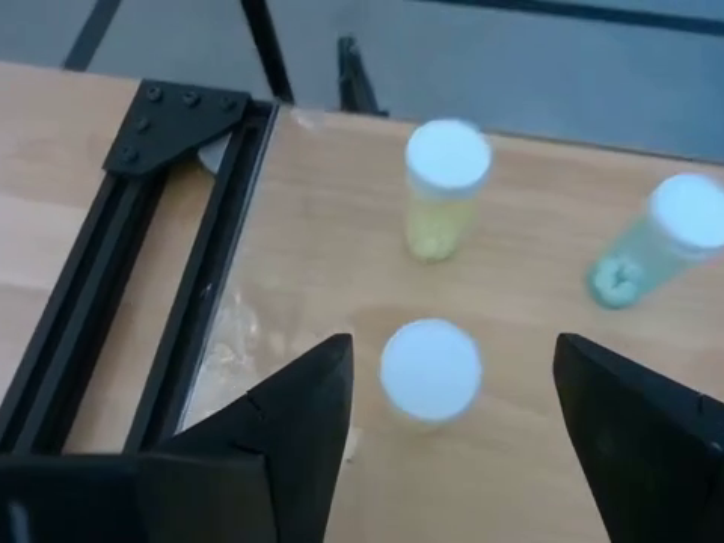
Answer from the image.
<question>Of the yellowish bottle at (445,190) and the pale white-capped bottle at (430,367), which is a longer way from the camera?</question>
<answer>The yellowish bottle</answer>
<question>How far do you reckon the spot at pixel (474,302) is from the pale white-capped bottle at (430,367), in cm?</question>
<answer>7.9 centimeters</answer>
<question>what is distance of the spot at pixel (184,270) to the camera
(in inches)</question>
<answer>9.2 inches</answer>
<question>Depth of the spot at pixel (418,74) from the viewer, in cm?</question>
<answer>136.3 centimeters</answer>
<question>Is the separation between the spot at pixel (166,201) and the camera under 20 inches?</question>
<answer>Yes</answer>
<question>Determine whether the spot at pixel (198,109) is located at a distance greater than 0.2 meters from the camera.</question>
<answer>Yes</answer>
